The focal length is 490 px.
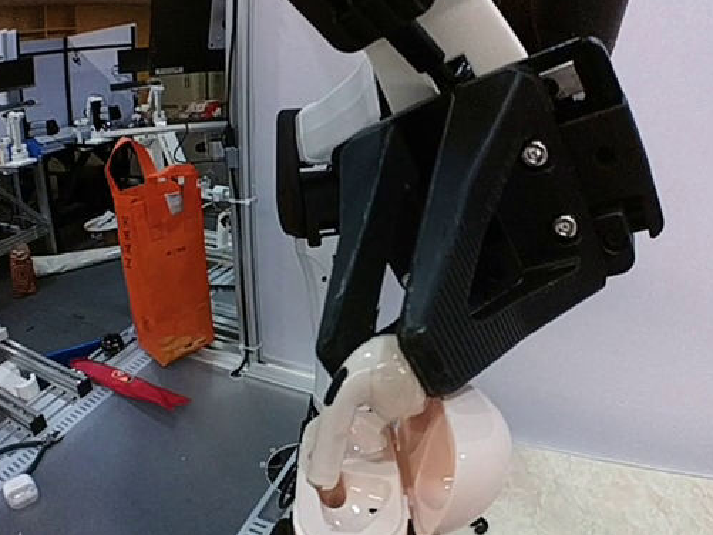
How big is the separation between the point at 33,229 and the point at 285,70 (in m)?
3.194

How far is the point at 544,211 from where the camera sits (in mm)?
116

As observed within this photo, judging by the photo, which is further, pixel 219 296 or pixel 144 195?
pixel 219 296

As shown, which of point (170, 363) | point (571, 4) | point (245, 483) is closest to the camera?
point (571, 4)

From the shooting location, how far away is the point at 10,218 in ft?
9.634

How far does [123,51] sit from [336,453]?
4.407 meters

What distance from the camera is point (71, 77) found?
3541 mm

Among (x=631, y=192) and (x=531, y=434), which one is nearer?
(x=631, y=192)

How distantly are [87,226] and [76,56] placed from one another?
5.317ft

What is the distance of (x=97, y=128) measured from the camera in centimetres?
321.6

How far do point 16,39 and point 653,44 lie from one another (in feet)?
12.206

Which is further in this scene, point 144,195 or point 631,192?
point 144,195

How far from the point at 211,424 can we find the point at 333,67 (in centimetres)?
54.4

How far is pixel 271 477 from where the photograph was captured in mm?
599

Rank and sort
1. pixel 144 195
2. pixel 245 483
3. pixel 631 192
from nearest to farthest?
pixel 631 192, pixel 245 483, pixel 144 195

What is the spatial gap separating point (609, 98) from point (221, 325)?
0.908 m

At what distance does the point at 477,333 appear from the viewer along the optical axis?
87 mm

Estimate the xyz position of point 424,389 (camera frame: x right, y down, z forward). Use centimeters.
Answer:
(1.2, 2.1, 8.3)

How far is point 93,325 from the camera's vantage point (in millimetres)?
2293

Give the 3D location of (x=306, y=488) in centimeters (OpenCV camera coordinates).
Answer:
(-0.9, 4.0, 8.2)

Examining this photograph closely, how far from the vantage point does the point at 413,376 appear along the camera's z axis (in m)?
0.083

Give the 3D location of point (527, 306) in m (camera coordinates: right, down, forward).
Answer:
(0.037, 0.008, 0.101)

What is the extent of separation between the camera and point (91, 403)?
2.285ft
